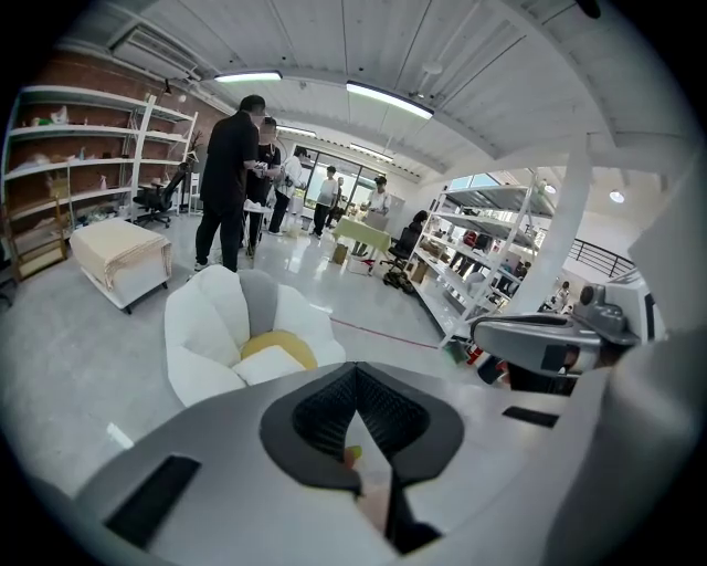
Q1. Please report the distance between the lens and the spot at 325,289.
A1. roughly 190 cm

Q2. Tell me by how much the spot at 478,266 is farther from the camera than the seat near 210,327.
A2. roughly 276 cm

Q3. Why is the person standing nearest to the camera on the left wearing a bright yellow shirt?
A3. The person standing nearest to the camera on the left is in fact wearing a black shirt, not a bright yellow one.

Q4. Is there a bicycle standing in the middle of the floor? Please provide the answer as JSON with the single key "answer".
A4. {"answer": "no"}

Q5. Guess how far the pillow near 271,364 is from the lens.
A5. roughly 58 cm

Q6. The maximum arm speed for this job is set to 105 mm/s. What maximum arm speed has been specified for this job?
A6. 105 mm/s

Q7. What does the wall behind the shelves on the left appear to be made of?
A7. The wall behind the shelves on the left appears to be made of reddish-brown brick.

